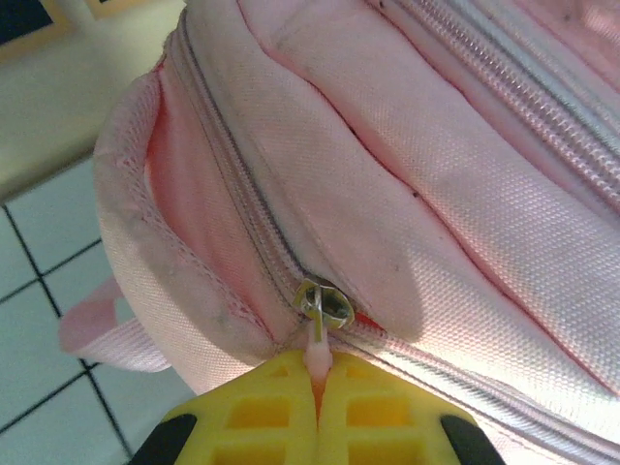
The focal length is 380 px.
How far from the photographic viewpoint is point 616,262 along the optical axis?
0.227 ft

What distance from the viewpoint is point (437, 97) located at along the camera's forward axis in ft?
0.275

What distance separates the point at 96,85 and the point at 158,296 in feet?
1.193

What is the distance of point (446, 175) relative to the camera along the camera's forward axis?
76 mm

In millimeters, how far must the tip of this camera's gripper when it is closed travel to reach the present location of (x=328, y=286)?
26

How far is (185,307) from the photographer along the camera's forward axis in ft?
0.326

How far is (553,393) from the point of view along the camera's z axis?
2.70 inches

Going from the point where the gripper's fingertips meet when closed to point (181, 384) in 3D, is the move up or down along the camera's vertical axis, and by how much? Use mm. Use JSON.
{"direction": "down", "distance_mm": 77}

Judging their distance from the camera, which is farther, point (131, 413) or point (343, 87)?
point (131, 413)

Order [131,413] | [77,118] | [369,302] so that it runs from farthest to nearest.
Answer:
1. [77,118]
2. [131,413]
3. [369,302]

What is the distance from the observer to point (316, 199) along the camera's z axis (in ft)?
0.278

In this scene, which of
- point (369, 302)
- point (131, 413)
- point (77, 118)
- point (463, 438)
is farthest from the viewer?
point (77, 118)

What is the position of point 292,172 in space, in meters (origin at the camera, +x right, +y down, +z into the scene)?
(-0.004, -0.014, 0.088)

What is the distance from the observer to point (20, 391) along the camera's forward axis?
285 mm

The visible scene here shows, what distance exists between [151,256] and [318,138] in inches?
2.20

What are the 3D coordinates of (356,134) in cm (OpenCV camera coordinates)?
(1.1, -2.3, 8.8)

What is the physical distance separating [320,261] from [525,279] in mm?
40

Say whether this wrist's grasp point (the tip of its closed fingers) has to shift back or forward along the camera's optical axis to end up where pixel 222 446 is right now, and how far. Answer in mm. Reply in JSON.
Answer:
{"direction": "back", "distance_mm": 36}

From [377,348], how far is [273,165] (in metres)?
0.047

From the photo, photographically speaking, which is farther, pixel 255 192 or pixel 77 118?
pixel 77 118

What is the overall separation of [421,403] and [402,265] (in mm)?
25

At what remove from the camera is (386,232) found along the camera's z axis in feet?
0.254

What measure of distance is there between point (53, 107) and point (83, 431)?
0.293 m

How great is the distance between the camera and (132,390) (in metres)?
0.283

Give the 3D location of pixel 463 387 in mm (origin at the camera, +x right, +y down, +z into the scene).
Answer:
(32, 31, 78)

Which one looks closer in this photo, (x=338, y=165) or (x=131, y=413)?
(x=338, y=165)

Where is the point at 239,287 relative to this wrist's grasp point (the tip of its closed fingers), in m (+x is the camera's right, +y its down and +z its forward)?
(-0.019, -0.021, 0.003)
